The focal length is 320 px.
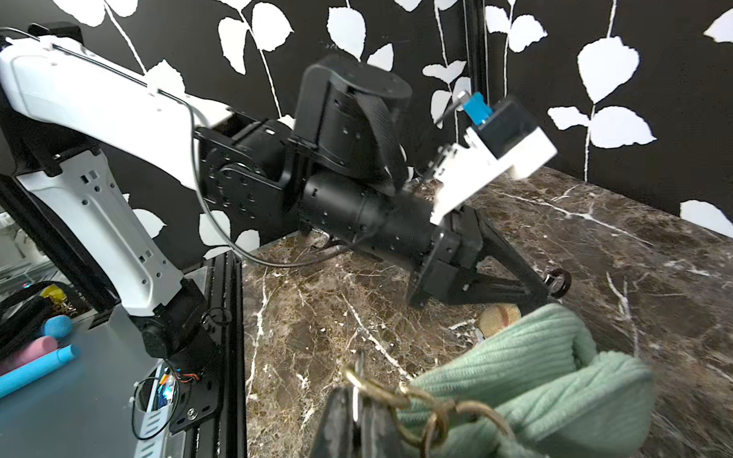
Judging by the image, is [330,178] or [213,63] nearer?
[330,178]

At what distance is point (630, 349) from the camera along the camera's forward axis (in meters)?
0.38

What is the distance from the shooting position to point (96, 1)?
1.648 ft

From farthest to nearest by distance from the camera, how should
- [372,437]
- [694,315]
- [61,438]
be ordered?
[61,438] > [694,315] > [372,437]

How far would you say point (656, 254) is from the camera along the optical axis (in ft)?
1.54

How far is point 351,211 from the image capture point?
0.23 m

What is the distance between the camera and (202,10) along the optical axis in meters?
0.56

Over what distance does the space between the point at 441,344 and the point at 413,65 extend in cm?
58.7

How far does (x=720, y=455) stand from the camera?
29.6cm

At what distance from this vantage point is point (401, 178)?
225 millimetres

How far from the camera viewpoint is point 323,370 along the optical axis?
45.3 cm

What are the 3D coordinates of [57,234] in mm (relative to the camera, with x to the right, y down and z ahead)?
(-586, 9, 576)

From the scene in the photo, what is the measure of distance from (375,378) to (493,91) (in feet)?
2.26

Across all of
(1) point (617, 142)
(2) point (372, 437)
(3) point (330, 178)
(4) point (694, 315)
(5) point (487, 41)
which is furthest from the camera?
(5) point (487, 41)

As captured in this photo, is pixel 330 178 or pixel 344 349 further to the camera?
pixel 344 349

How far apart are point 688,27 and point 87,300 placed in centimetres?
115.6

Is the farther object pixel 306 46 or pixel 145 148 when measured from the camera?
pixel 306 46

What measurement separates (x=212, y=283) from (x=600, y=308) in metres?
0.69

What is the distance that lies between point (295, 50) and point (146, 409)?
0.65m

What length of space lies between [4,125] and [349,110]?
0.30 metres

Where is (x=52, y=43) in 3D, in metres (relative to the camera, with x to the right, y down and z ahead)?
(-0.263, -0.145, 0.249)

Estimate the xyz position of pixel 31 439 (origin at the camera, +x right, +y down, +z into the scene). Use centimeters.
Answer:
(-51.7, 30.1, 47.6)

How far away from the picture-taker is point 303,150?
0.703ft
